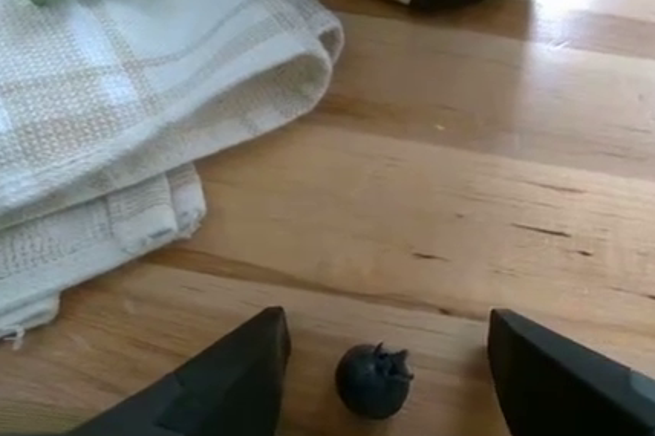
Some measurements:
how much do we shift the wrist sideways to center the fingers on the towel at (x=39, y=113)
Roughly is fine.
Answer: Left: 8 centimeters
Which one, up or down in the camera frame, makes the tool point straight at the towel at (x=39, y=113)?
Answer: Up
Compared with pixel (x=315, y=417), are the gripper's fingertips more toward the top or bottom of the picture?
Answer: Top
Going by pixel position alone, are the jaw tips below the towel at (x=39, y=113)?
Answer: Yes
